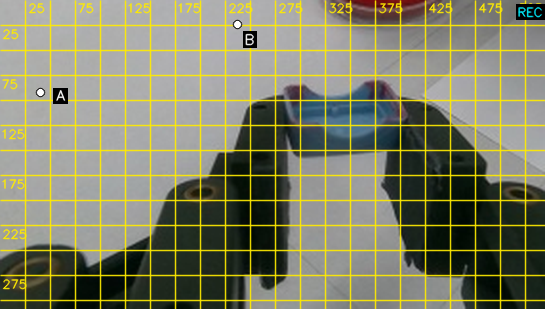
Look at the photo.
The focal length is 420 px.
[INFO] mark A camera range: 9.2 in.
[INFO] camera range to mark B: 9.9 in.
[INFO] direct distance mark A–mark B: 4.5 in.
